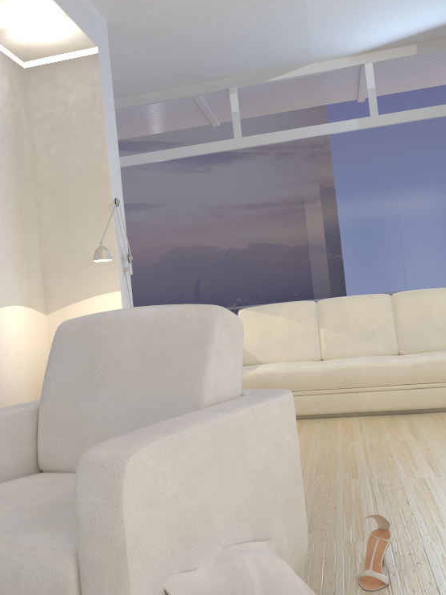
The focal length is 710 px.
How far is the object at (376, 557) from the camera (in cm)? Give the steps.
Endpoints: (376, 514), (373, 590)
Physical size ≈ 22.7 cm
Size in pixels = √((376 - 373)² + (590 - 514)²) = 76 px
Distance = focal length × physical size / size in pixels = 710 × 22.7 / 76 = 212.1 cm
